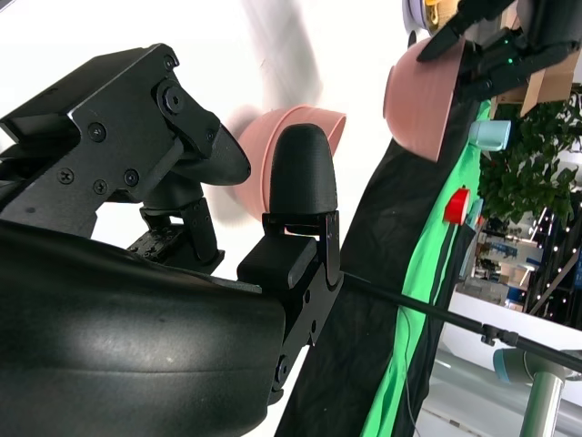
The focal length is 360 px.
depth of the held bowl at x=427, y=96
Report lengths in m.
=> 0.311 m.
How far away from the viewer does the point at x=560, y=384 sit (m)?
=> 1.060 m.
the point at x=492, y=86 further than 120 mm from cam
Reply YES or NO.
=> YES.
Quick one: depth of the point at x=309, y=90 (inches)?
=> 16.9 in.
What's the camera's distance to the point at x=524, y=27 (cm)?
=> 25.2 cm.
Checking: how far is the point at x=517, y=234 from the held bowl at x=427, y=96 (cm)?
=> 787.8 cm.
